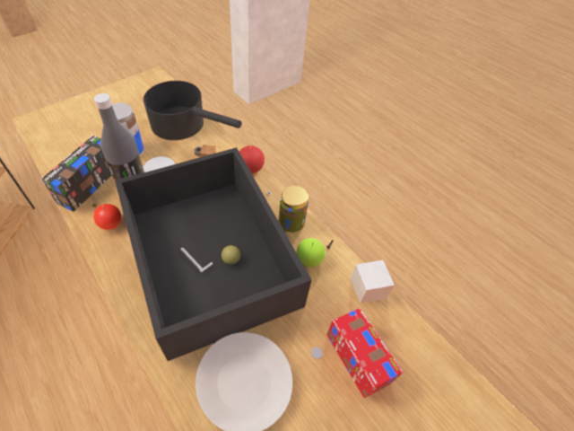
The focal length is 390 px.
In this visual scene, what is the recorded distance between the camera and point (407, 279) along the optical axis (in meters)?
1.68

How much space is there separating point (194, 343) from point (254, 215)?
0.34 m

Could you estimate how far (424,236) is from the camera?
71.79 inches

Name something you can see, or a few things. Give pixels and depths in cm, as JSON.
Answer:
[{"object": "jar", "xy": [293, 208], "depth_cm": 87.8}, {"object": "bottle", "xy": [117, 142], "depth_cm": 81.2}, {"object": "cube", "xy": [371, 281], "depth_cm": 81.5}, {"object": "box", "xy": [363, 353], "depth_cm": 70.8}]

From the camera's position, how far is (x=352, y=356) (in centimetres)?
70.8

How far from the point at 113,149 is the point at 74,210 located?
0.24 metres

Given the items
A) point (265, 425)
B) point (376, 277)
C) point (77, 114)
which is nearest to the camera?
point (265, 425)

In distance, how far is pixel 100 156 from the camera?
3.137 ft

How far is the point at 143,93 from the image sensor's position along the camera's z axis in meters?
1.26

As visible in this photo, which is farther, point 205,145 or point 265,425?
point 205,145

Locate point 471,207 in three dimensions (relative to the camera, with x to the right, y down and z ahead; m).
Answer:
(0.882, -0.037, 1.952)

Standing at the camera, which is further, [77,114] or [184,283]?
[77,114]

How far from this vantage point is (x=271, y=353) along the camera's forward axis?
0.75 metres

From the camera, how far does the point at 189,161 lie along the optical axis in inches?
35.90

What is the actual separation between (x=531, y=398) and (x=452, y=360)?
888 millimetres

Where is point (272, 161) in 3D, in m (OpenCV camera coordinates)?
(-0.082, -0.289, 2.063)

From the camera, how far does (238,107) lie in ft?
7.65

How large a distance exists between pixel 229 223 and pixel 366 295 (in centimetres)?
36.5
